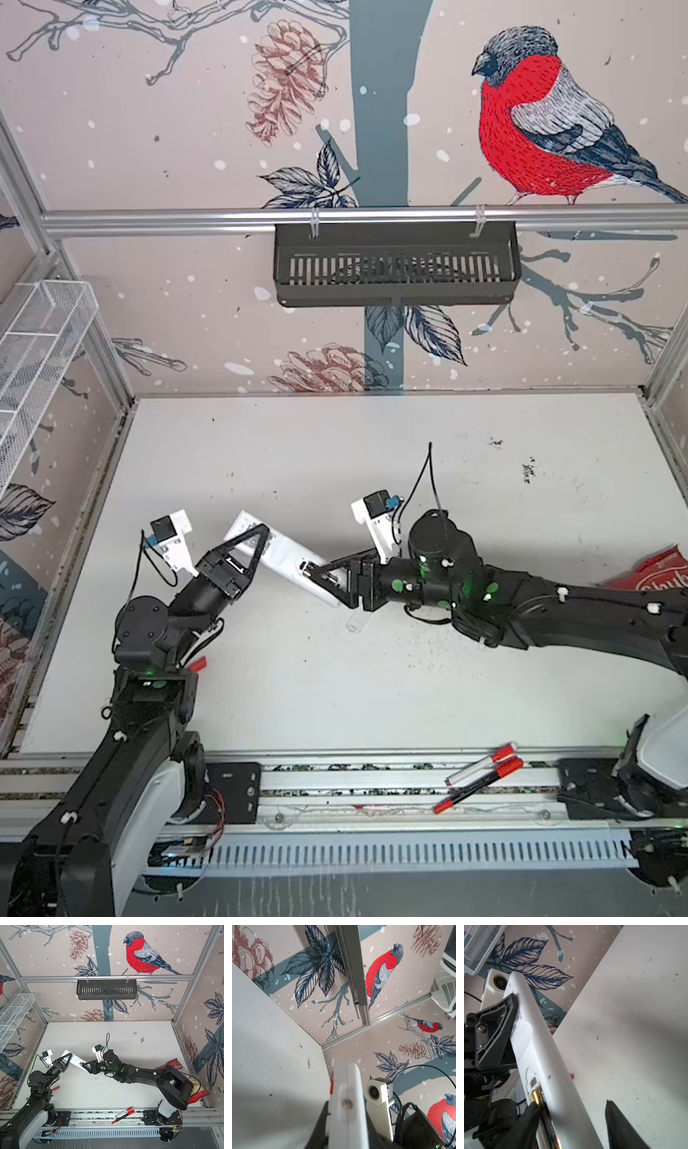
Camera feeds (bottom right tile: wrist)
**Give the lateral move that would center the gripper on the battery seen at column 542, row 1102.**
2.1 cm to the left

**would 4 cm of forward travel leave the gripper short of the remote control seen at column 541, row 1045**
no

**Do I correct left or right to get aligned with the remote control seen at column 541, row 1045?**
left

